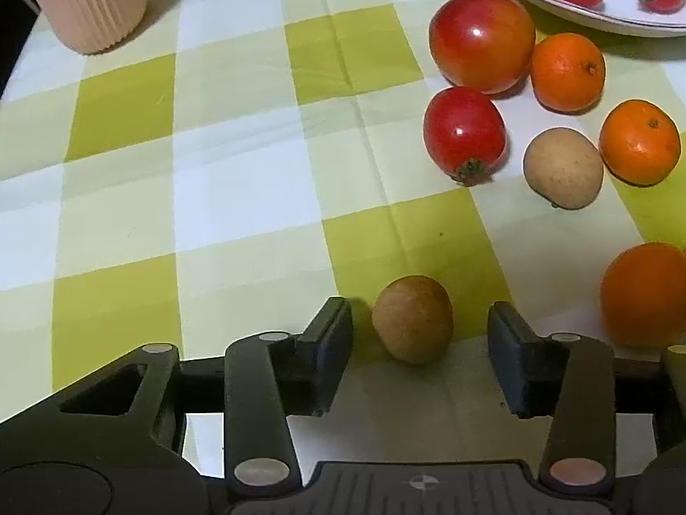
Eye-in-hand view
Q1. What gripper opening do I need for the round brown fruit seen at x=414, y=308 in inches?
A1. 0.9 inches

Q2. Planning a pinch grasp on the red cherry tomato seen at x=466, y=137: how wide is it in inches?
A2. 1.3 inches

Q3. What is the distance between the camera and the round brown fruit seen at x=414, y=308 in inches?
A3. 6.0 inches

